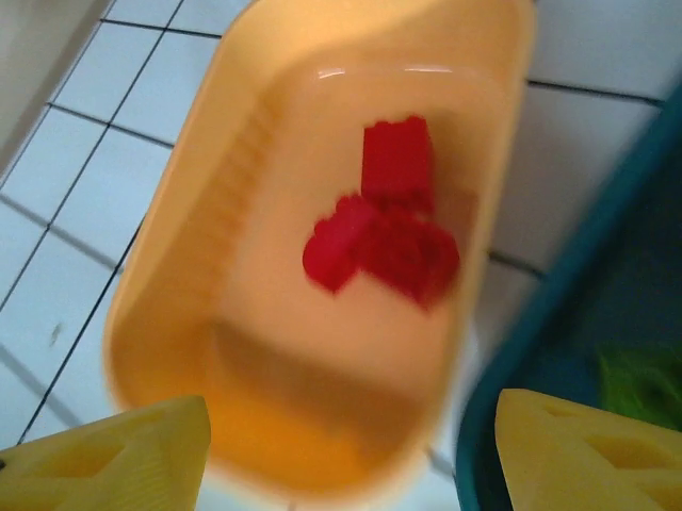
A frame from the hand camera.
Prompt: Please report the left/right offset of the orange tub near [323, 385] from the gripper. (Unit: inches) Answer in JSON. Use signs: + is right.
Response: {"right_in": -0.4}

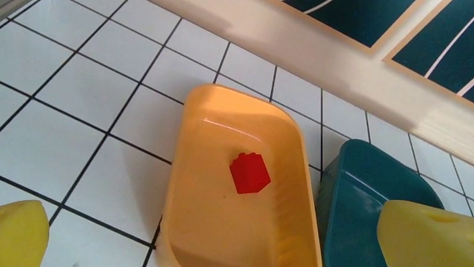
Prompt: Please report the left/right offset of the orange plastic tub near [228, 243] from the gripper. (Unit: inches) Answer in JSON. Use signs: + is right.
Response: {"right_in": 0.8}

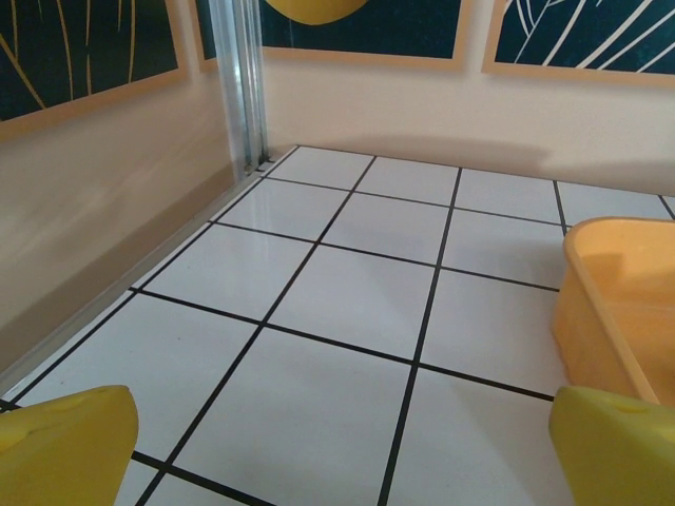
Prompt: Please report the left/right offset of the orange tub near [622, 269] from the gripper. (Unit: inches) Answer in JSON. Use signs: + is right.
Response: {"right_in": 7.2}

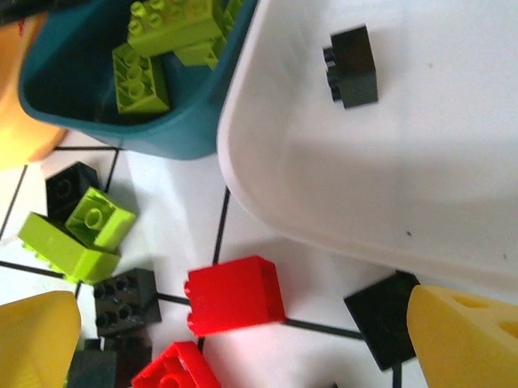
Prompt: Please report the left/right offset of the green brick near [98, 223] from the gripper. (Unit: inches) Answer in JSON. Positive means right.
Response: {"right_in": -3.5}

